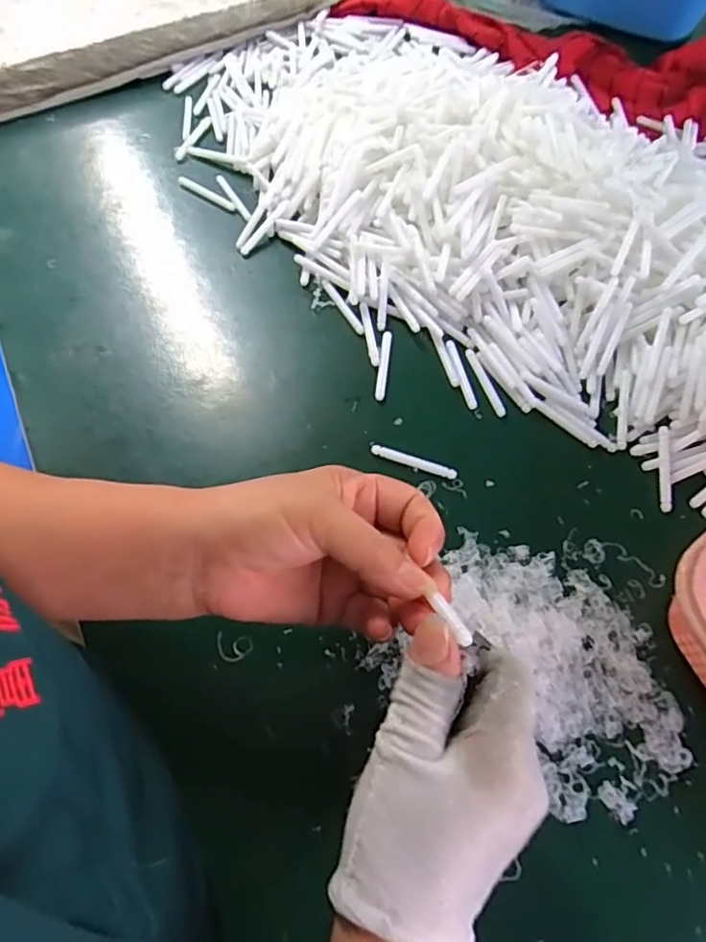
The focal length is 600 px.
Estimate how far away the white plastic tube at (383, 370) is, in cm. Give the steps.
Edge pixels: (388, 331), (378, 402)
True span ≈ 5.3 cm
Span in pixels = √((388 - 378)² + (402 - 331)²) = 72 px
Depth = focal length × true span / span in pixels = 600 × 5.3 / 72 = 44.2 cm
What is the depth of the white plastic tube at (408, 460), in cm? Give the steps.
Edge pixels: (370, 448), (457, 477)
True span ≈ 6.2 cm
Span in pixels = √((457 - 370)² + (477 - 448)²) = 92 px
Depth = focal length × true span / span in pixels = 600 × 6.2 / 92 = 40.4 cm
